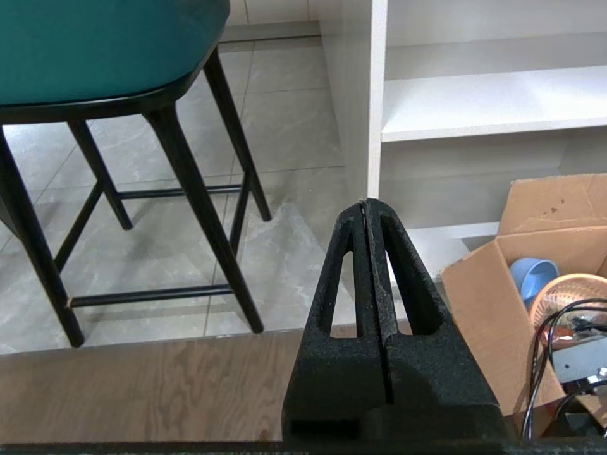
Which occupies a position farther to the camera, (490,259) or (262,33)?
(262,33)

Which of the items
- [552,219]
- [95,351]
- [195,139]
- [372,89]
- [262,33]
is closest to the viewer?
[372,89]

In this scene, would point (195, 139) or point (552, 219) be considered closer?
point (552, 219)

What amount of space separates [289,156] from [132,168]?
0.531 m

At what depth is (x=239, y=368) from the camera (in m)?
0.840

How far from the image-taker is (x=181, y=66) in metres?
0.554

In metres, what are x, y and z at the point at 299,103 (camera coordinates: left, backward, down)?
(0.015, -1.653, -0.502)

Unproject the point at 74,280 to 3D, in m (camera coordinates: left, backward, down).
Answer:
(0.573, -1.059, 0.135)

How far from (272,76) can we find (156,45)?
4.648 feet

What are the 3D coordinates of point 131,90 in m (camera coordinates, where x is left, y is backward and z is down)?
(0.217, -0.530, -0.173)

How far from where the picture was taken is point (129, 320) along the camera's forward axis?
0.953 metres

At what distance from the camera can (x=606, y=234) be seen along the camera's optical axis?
724 mm

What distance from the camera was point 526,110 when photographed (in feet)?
1.939

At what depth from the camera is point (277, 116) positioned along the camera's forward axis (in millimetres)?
1591

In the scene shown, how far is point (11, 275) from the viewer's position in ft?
3.583

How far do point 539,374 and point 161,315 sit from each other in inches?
30.37

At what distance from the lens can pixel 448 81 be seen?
0.676 m

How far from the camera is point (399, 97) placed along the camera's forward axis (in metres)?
0.652

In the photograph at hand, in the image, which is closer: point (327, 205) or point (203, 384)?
point (203, 384)

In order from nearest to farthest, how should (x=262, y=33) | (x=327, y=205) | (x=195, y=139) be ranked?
1. (x=327, y=205)
2. (x=195, y=139)
3. (x=262, y=33)

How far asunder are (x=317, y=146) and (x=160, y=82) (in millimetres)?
907

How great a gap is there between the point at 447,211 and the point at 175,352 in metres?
0.688

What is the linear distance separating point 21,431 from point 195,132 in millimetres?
1075
